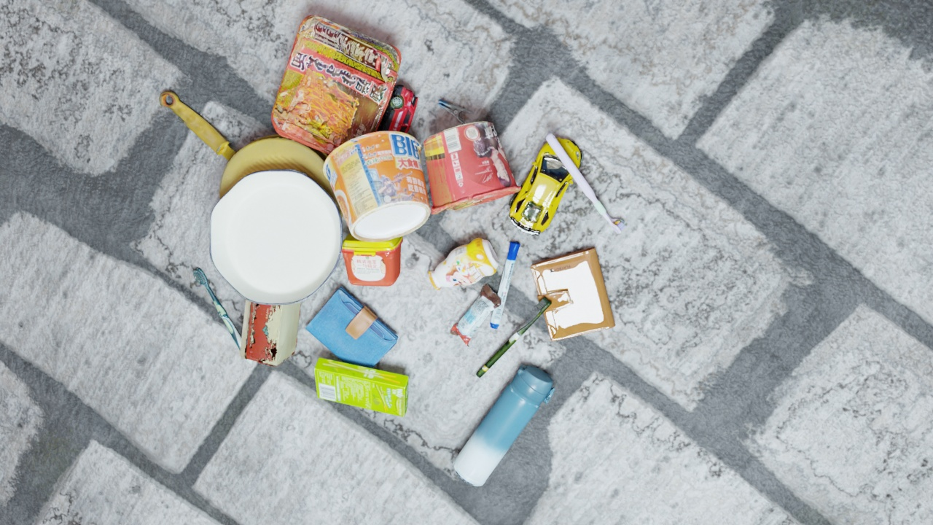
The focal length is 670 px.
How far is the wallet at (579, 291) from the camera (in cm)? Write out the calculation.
Opposite edges: (562, 255), (583, 334)
Physical size across the view ≈ 12.8 cm
Size in pixels = √((583 − 562)² + (334 − 255)²) = 82 px
Distance from the camera = focal length × physical size / size in pixels = 670 × 12.8 / 82 = 104.6 cm
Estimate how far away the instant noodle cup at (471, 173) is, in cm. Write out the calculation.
Opposite edges: (431, 210), (520, 187)
Physical size across the view ≈ 13.6 cm
Size in pixels = √((520 − 431)² + (210 − 187)²) = 92 px
Distance from the camera = focal length × physical size / size in pixels = 670 × 13.6 / 92 = 99.0 cm
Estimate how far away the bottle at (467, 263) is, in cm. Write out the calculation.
Opposite edges: (430, 281), (494, 252)
Physical size across the view ≈ 11.0 cm
Size in pixels = √((494 − 430)² + (281 − 252)²) = 70 px
Distance from the camera = focal length × physical size / size in pixels = 670 × 11.0 / 70 = 105.3 cm
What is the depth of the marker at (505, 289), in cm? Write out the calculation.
Opposite edges: (515, 240), (493, 329)
Physical size across the view ≈ 14.7 cm
Size in pixels = √((515 − 493)² + (329 − 240)²) = 92 px
Distance from the camera = focal length × physical size / size in pixels = 670 × 14.7 / 92 = 107.1 cm
